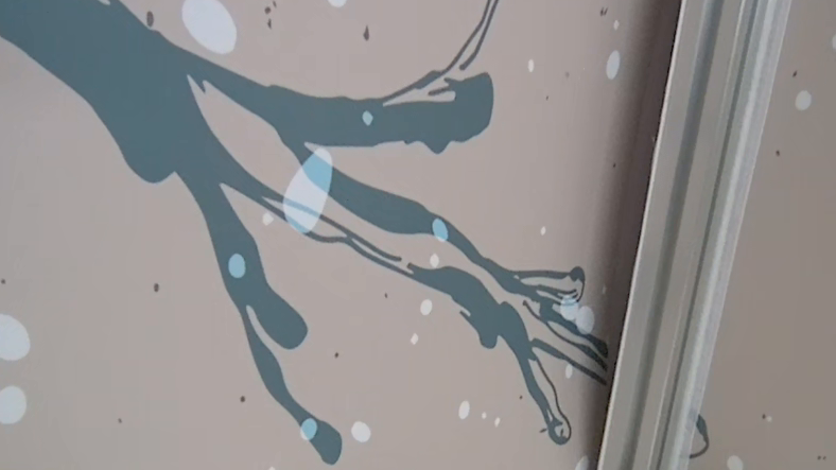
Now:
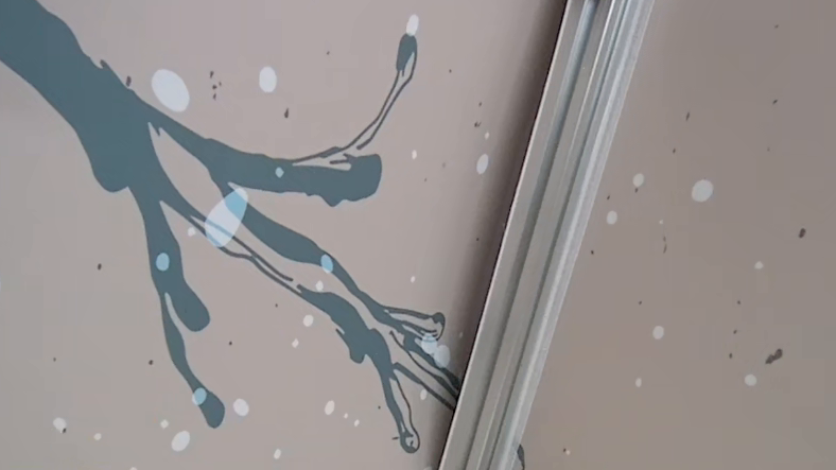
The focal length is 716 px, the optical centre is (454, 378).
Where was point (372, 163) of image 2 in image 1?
[481, 86]
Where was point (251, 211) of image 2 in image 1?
[339, 177]
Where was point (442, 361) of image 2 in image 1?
[587, 326]
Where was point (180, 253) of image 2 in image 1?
[257, 249]
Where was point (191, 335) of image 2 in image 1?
[287, 354]
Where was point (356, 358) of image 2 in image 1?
[488, 342]
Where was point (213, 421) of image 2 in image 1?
[330, 456]
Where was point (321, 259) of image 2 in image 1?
[433, 225]
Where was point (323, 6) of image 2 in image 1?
out of view
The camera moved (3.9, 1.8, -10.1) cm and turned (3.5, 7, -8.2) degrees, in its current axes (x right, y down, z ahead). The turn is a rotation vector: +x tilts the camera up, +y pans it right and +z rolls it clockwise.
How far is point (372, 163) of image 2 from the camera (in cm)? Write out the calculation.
Match in image 1: (481, 86)
Lens distortion: small, but non-square pixels can throw off triangulation
Depth ≈ 43.8 cm
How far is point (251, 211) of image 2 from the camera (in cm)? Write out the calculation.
Match in image 1: (339, 177)
Lens distortion: small, but non-square pixels can throw off triangulation
Depth ≈ 38.7 cm
